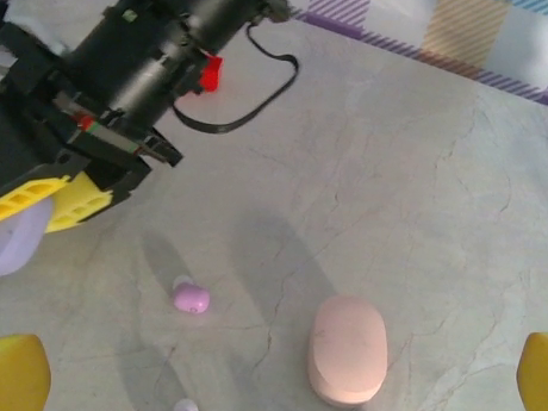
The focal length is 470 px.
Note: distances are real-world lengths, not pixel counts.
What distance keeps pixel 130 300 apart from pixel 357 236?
0.536 ft

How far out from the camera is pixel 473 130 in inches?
18.91

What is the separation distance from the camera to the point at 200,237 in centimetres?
32.1

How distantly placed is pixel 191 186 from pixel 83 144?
0.139 metres

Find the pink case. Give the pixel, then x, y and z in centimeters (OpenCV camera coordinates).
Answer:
[348,349], at (3.9, 7.5, 24.7)

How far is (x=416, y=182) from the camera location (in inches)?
15.76

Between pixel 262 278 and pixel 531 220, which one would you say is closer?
pixel 262 278

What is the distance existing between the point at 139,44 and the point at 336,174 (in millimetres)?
212

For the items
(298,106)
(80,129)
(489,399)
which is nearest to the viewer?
(80,129)

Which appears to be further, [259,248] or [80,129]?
[259,248]

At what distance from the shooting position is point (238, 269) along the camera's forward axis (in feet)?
1.003

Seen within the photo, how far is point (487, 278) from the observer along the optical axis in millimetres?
333

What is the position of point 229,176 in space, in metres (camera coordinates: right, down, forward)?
(-0.035, -0.023, 0.369)

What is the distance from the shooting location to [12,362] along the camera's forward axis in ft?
0.251

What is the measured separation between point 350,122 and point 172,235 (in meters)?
0.222

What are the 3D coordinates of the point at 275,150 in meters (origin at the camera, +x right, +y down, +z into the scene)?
(0.002, -0.048, 0.403)

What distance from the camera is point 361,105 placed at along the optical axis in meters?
0.480

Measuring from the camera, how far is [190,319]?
275mm
